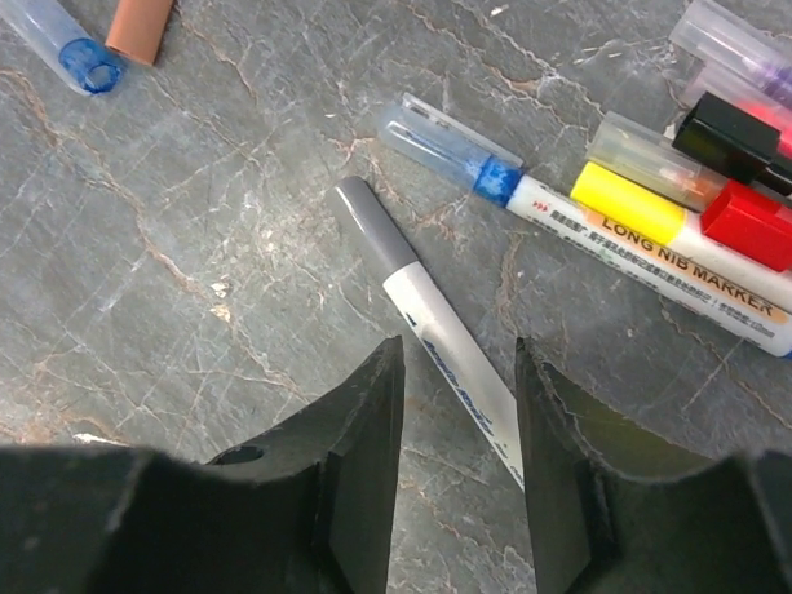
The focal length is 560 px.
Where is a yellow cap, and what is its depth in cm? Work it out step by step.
Pixel: (604, 193)
Edges: (578, 179), (679, 231)
Apparent size = sqrt((679 - 578)^2 + (231 - 179)^2) = 114 px
True size ≈ 3.0 cm
Distance = focal length * true size / apparent size = 560 * 3.0 / 114 = 14.7 cm
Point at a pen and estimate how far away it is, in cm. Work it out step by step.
Pixel: (390, 258)
Edges: (421, 342), (457, 316)
Apparent size = sqrt((457 - 421)^2 + (342 - 316)^2) = 44 px
True size ≈ 1.3 cm
Distance = focal length * true size / apparent size = 560 * 1.3 / 44 = 16.5 cm
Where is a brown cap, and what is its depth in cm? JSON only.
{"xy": [144, 9], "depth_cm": 15.9}
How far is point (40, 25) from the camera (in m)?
0.160
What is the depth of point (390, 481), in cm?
11.2
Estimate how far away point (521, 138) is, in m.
0.163
